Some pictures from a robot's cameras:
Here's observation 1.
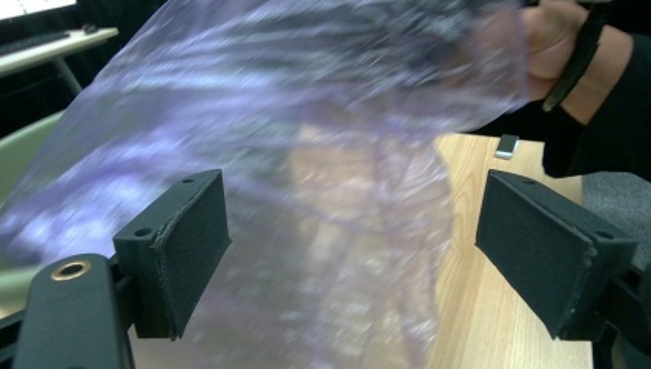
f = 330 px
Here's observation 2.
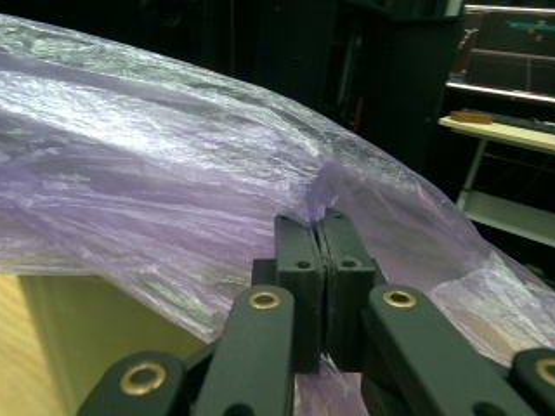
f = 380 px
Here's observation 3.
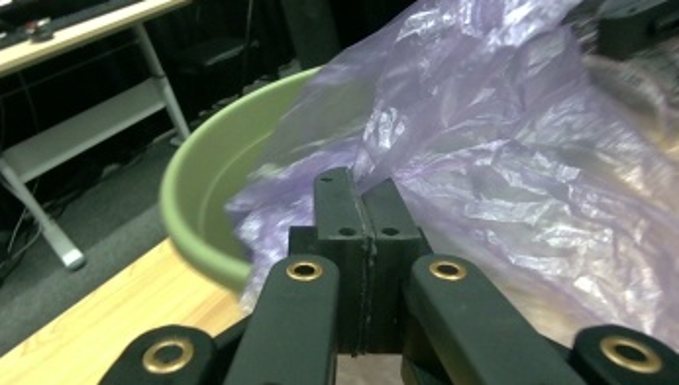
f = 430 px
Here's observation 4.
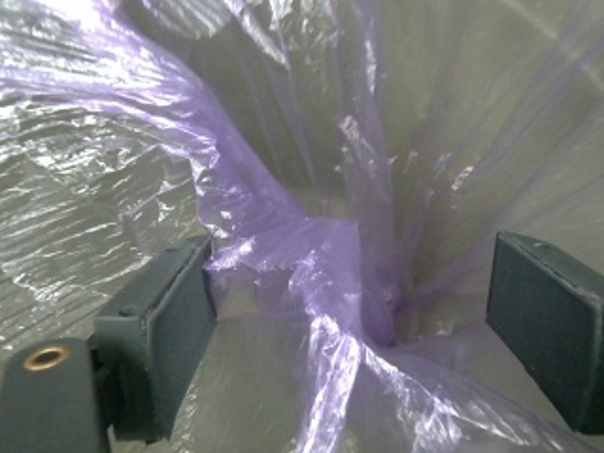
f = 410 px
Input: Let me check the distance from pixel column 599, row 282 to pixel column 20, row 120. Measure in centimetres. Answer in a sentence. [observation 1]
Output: It comes to 229.1 centimeters.
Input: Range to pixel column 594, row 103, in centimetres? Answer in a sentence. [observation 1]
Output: That's 24.0 centimeters.
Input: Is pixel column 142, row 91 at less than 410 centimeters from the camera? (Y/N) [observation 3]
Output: Y
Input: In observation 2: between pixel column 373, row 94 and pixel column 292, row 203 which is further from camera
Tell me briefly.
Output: Pixel column 373, row 94.
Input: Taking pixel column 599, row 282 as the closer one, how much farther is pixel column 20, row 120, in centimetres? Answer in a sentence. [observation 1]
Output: Depth difference is 160.8 centimeters.
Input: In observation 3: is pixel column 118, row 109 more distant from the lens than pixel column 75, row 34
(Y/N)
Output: Y
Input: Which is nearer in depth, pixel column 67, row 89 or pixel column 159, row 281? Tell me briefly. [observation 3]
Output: Going with pixel column 159, row 281.
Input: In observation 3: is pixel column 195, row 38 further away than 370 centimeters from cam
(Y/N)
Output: N
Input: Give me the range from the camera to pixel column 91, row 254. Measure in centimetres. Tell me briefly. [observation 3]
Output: Maybe 156.3 centimeters.
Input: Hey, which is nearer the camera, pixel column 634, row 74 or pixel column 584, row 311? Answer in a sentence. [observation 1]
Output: That would be pixel column 584, row 311.
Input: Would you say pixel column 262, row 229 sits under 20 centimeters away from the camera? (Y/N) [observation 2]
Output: Y
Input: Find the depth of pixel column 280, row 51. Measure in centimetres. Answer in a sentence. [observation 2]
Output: The depth is 156.8 centimeters.
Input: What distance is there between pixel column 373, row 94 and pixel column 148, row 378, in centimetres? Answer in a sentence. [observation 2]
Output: The distance is about 207.7 centimeters.
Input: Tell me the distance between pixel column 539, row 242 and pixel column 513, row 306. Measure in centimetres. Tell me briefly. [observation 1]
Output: About 25.8 centimeters.
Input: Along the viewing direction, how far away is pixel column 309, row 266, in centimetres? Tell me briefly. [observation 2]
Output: 8.0 centimeters, roughly.
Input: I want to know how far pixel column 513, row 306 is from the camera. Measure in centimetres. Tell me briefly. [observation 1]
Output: 28.7 centimeters.
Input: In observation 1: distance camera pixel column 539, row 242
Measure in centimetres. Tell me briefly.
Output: About 7.5 centimeters.
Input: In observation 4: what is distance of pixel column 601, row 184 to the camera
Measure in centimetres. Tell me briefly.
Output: Looks like 12.3 centimeters.
